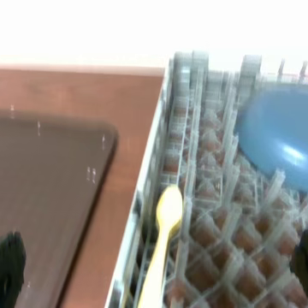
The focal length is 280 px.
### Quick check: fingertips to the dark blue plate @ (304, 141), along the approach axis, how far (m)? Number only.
0.254

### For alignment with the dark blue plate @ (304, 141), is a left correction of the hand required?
nope

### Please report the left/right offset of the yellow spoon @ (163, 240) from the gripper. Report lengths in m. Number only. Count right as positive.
+0.008

